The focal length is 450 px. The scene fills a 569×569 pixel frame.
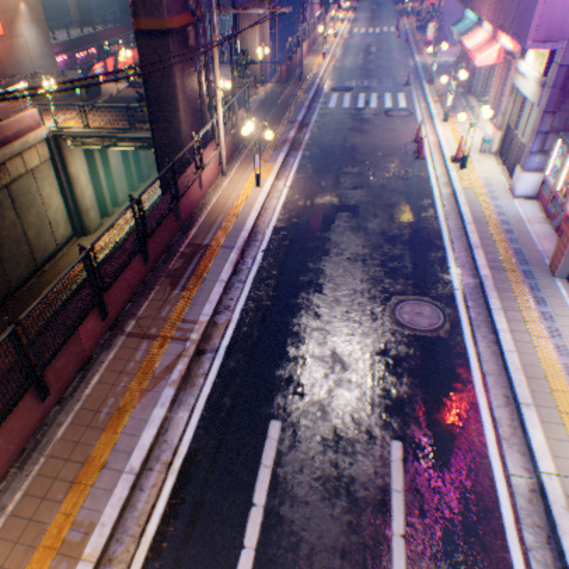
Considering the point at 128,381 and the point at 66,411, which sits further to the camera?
the point at 128,381

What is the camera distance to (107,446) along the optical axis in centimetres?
738

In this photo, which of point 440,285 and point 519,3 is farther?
point 519,3

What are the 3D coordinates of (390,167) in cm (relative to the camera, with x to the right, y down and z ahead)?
(402, -453, 1822)

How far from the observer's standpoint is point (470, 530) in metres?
6.73

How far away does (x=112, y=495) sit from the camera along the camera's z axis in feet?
21.9

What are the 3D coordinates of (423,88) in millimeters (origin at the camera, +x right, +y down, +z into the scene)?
(7905, -11279, 27427)

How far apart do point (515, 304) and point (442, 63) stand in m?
27.9

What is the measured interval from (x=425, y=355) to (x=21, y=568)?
803cm

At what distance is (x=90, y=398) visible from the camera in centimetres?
824

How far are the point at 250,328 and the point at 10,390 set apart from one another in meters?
5.13

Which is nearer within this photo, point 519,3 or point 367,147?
point 519,3

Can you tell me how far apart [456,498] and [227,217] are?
10.1 m

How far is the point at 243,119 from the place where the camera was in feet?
63.0

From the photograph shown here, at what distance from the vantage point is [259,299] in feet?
36.8

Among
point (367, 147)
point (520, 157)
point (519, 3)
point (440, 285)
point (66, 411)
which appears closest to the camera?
point (66, 411)

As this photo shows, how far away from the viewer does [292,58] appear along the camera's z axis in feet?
98.3

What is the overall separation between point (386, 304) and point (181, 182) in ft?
24.5

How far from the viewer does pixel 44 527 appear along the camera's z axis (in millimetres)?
6232

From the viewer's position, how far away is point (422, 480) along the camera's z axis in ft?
24.1

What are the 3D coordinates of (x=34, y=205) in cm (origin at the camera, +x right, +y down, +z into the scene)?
(-1274, -400, 2170)

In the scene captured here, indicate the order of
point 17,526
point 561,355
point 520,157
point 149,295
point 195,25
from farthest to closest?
1. point 195,25
2. point 520,157
3. point 149,295
4. point 561,355
5. point 17,526

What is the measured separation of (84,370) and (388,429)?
602 cm
